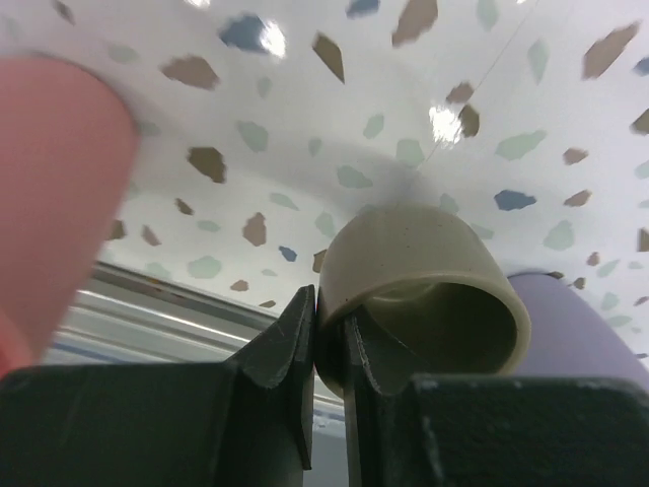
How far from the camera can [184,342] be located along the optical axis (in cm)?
25.5

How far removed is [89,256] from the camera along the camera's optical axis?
0.403 feet

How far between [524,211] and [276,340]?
0.149m

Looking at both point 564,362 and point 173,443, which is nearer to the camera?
point 173,443

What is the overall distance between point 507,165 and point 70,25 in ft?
0.588

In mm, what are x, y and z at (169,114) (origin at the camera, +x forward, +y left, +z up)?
(161, 66, 55)

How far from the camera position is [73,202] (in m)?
0.113

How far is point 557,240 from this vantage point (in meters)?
0.202

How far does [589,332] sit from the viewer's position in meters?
0.178

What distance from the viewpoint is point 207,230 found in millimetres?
200

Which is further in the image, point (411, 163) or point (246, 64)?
point (411, 163)

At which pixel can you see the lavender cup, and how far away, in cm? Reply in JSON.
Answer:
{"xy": [573, 325], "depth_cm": 18.1}

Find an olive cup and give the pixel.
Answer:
[421, 279]

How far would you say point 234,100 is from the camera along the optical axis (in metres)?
0.158

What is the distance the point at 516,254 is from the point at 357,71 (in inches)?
4.94

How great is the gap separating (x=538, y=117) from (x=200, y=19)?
13.5 cm

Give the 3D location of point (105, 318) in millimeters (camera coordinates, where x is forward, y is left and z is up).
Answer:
(240, 138, -42)

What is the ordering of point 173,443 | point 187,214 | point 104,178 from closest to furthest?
point 173,443
point 104,178
point 187,214

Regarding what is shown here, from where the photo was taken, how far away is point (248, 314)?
0.793ft

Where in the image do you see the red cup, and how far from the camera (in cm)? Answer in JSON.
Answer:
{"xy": [51, 194], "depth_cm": 10.5}
